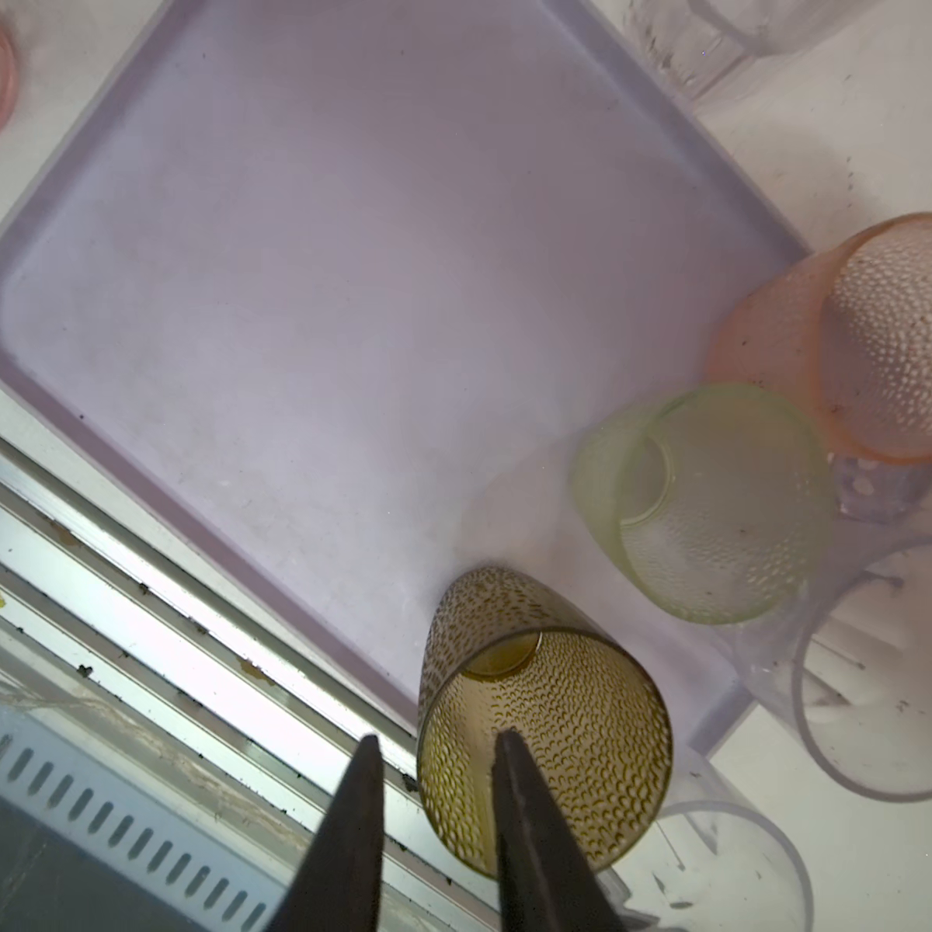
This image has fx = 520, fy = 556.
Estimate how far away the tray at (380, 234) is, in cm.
22.2
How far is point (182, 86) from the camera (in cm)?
21.5
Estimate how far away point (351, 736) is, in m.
0.254
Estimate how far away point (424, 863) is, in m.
0.265
